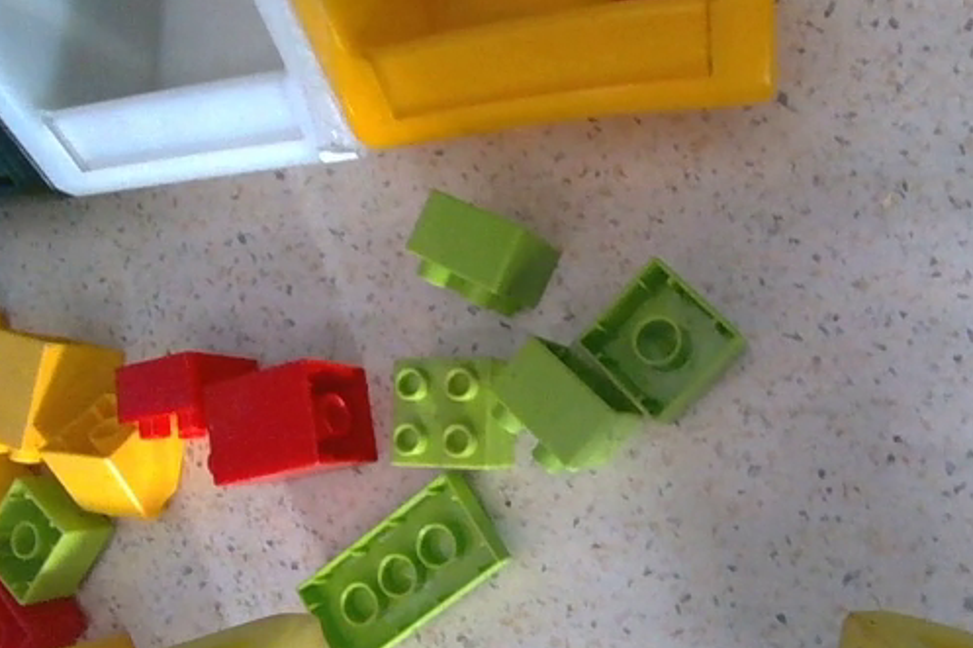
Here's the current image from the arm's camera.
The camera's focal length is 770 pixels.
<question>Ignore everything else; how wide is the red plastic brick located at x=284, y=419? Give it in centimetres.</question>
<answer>3</answer>
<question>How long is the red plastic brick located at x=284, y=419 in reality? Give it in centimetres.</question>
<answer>5</answer>
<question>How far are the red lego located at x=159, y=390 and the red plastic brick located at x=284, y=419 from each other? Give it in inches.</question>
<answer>2</answer>
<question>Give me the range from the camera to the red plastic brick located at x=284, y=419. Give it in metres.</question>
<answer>0.22</answer>
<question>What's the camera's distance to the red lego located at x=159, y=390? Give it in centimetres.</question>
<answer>24</answer>
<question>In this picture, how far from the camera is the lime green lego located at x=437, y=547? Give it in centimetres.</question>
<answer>23</answer>
